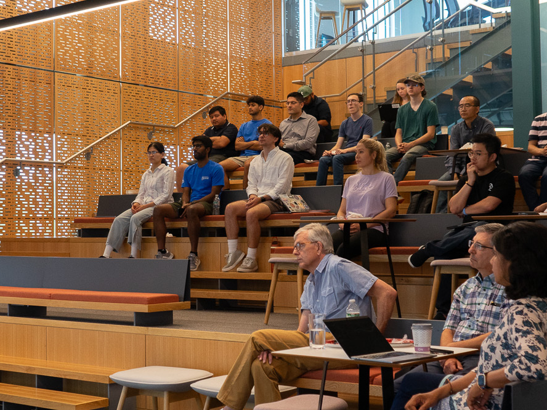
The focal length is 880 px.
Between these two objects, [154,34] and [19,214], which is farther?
[154,34]

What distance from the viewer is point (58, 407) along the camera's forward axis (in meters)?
5.62

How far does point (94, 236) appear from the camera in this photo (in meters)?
9.48

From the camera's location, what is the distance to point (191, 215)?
8015mm

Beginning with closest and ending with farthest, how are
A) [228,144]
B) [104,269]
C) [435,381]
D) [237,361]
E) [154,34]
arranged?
[435,381] → [237,361] → [104,269] → [228,144] → [154,34]

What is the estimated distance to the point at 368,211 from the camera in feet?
20.9

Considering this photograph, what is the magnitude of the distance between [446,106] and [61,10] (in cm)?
551

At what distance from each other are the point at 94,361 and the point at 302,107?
4677mm

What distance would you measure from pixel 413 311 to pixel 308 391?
2.21 metres

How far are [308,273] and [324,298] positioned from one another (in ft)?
7.08

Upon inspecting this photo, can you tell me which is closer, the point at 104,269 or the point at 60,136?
the point at 104,269

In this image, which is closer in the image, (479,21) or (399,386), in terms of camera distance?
(399,386)

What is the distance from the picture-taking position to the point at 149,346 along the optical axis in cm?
580

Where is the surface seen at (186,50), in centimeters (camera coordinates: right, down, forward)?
(-127, -224, 1268)

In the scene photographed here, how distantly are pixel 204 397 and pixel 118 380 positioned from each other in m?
0.63

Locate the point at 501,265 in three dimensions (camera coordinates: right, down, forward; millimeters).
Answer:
(784, 210, 3169)

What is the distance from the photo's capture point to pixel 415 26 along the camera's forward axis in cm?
1189

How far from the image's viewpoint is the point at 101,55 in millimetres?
11392

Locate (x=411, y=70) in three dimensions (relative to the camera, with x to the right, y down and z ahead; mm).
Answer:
(1749, -1733, 11529)

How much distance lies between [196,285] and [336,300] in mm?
3680

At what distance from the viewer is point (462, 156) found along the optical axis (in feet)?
24.8

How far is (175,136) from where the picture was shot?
12.3 meters

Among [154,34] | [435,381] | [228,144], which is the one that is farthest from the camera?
[154,34]
